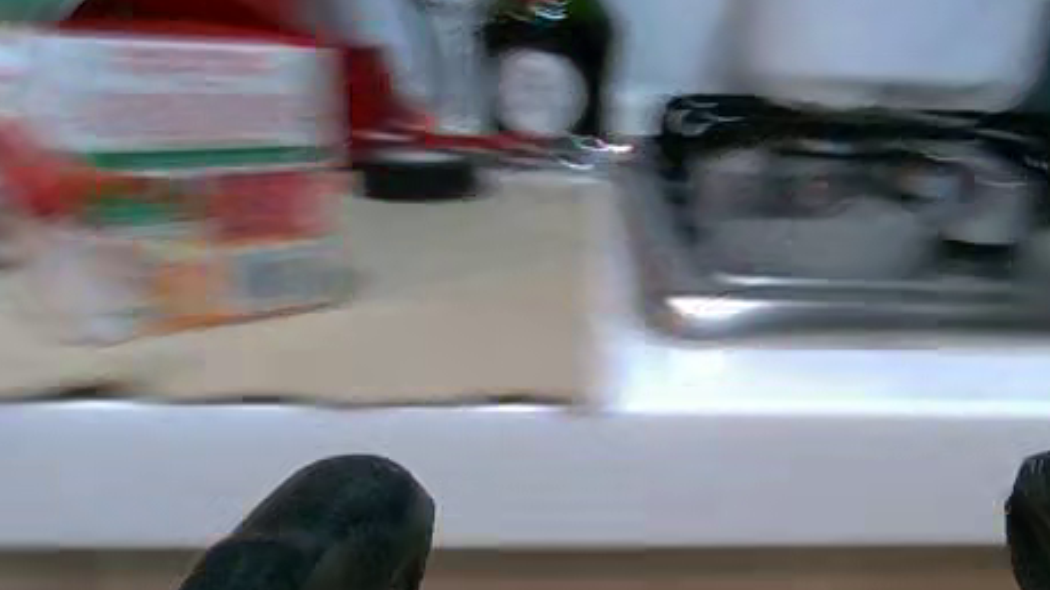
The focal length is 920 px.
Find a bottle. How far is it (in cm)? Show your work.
Location: (545, 33)
Edge pixels: (492, 5), (602, 5)
Apparent size = 602 - 492 = 110 px
Physical size ≈ 7.2 cm
Distance from the camera = focal length · physical size / apparent size = 920 · 7.2 / 110 = 60.2 cm
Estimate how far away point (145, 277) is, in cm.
22.8
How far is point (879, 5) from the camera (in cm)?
49.5
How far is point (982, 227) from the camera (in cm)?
27.9
